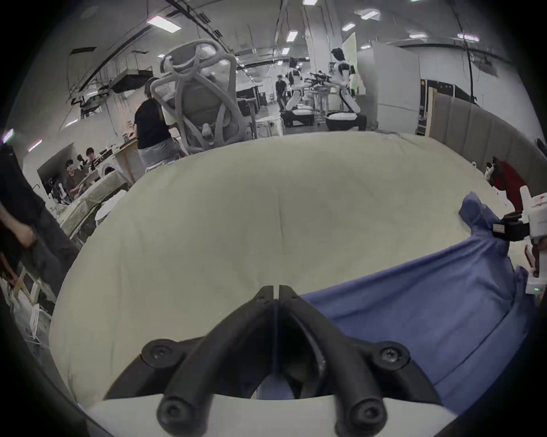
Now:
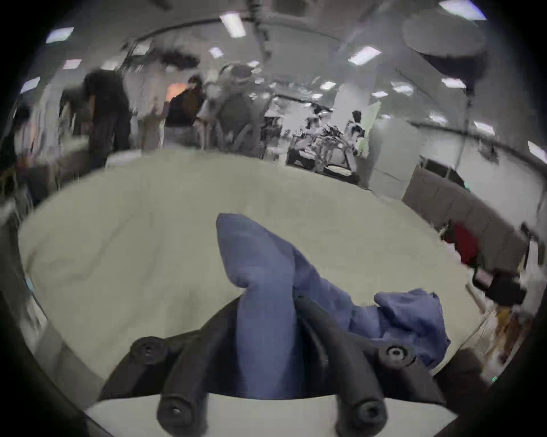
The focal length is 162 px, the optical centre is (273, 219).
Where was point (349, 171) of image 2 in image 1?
[354, 114]
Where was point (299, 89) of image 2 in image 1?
[265, 52]
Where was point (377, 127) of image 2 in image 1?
[362, 59]
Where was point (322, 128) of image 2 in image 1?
[305, 79]
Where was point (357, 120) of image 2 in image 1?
[341, 58]
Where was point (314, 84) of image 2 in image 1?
[279, 40]
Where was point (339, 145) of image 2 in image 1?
[332, 90]
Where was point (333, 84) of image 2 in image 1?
[296, 33]
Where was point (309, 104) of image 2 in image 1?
[281, 62]
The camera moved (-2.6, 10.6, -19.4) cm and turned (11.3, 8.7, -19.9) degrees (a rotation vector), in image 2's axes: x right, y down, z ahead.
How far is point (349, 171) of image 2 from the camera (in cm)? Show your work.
Match in image 1: (354, 114)
Lens distortion: too large to triangulate
Estimated depth: about 278.3 cm
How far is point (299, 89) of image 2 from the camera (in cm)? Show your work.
Match in image 1: (265, 52)
Lens distortion: too large to triangulate
Estimated depth: about 560.0 cm
